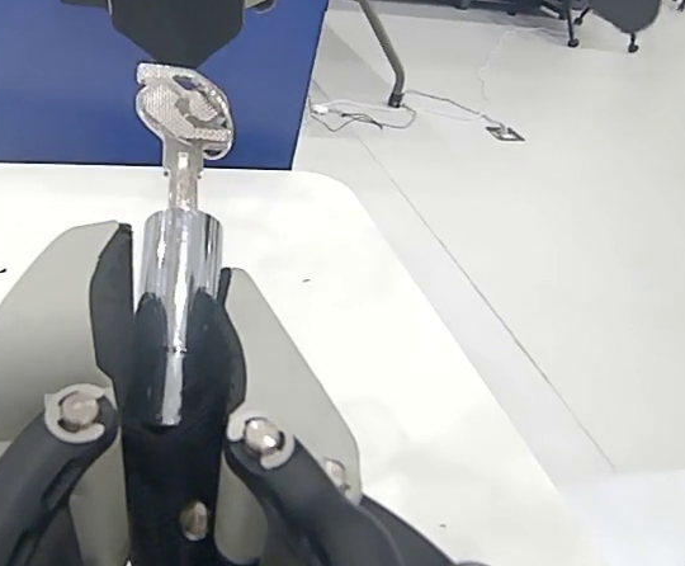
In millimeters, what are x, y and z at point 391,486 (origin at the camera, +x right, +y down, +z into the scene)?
(29, 122, 384)

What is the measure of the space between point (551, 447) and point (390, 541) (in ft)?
4.512

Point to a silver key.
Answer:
(189,107)

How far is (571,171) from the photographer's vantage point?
2.555 m

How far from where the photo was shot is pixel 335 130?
96.29 inches

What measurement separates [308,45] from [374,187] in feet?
4.830

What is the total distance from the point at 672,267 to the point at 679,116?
1.638 meters

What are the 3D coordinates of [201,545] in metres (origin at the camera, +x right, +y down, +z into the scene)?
(-0.023, 0.045, 0.101)

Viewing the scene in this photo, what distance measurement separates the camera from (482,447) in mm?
431

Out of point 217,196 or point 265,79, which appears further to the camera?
point 265,79

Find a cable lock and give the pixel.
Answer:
(176, 295)

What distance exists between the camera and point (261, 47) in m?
0.648

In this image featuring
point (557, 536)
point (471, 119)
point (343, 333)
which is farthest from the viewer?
point (471, 119)

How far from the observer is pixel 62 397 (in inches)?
3.14

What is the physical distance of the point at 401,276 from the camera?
577 millimetres

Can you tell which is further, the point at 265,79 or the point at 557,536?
the point at 265,79

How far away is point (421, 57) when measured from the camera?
11.342ft

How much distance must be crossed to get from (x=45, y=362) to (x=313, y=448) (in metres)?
0.043

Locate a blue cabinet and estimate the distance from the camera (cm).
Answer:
[55, 20], 57.3 cm

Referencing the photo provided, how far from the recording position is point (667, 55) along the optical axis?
14.493ft
